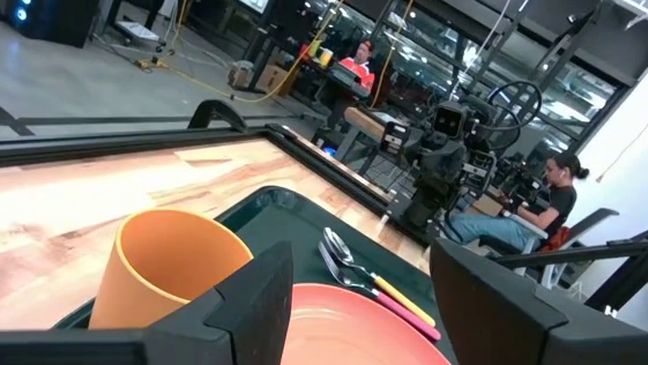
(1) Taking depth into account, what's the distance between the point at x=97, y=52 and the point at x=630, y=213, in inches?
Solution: roughly 191.8 in
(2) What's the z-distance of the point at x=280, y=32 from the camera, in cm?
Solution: 392.1 cm.
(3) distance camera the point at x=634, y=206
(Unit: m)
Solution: 3.305 m, roughly.
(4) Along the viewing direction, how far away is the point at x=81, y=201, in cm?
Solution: That's 35.8 cm.
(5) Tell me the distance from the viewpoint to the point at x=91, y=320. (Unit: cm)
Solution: That's 22.1 cm.
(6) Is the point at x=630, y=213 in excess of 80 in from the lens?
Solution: yes
